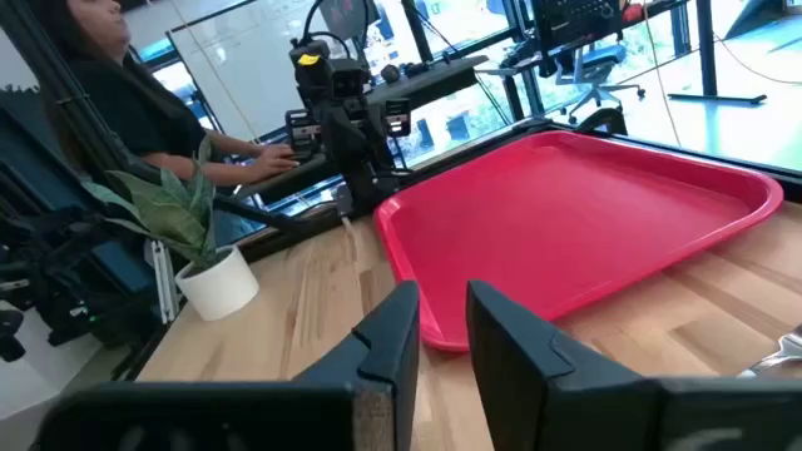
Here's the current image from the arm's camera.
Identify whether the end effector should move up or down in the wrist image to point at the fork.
Down.
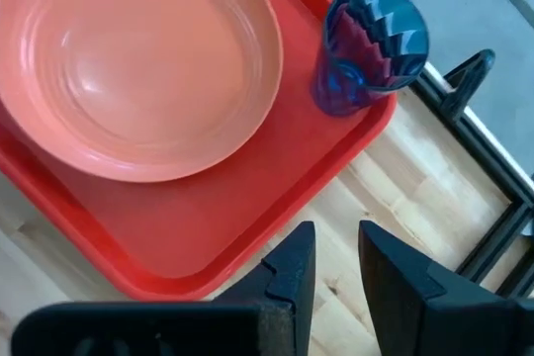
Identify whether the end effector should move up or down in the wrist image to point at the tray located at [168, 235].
Down.
